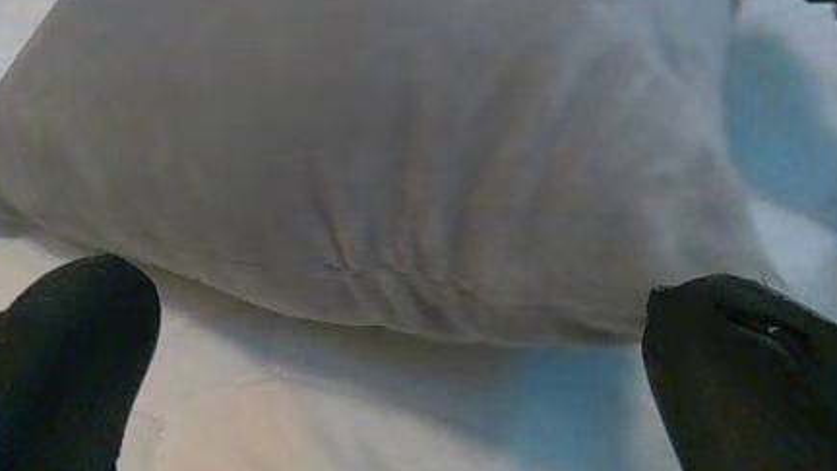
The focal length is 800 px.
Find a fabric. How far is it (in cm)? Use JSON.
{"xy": [382, 76], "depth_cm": 18.5}
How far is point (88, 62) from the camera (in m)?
0.220
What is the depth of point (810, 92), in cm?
33.8
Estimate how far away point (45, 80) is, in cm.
22.7
